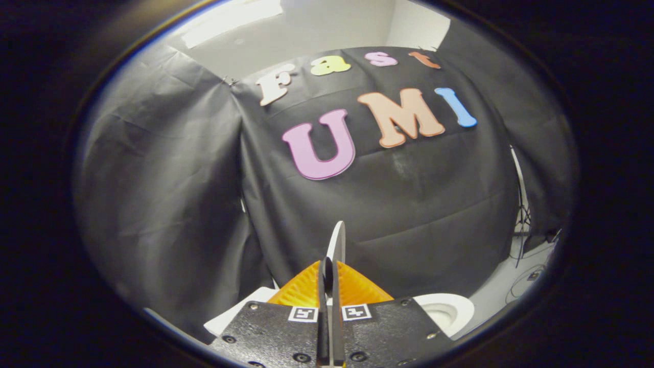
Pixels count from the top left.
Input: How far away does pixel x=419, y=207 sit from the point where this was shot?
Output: 551 millimeters
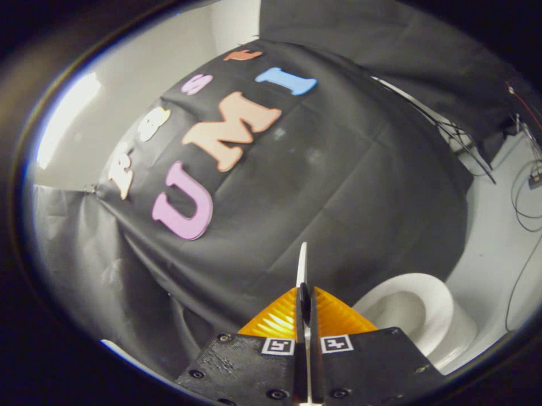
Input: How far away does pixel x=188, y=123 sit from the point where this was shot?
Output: 787 millimeters
